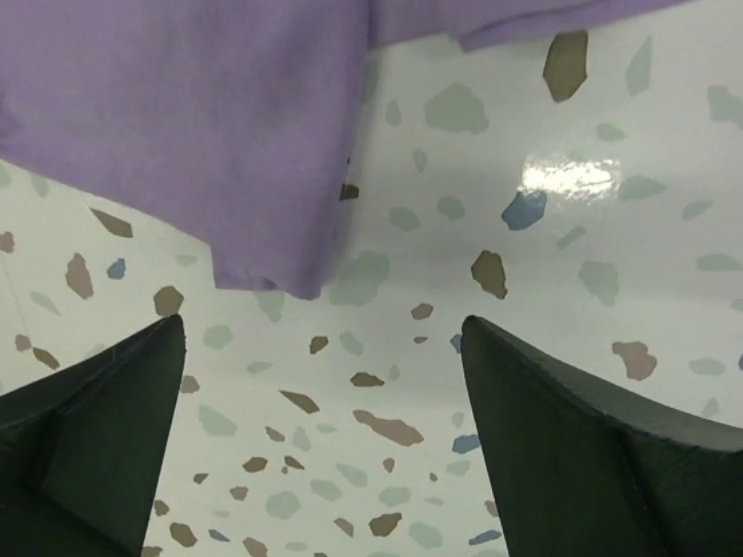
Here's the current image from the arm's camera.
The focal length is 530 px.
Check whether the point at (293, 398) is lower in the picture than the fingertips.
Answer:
Yes.
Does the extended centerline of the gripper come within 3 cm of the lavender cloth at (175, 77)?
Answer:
no
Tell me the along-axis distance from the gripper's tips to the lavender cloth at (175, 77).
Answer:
Close to 3.1 in.
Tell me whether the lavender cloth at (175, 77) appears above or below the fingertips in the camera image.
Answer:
In the camera image, the lavender cloth at (175, 77) is above the fingertips.
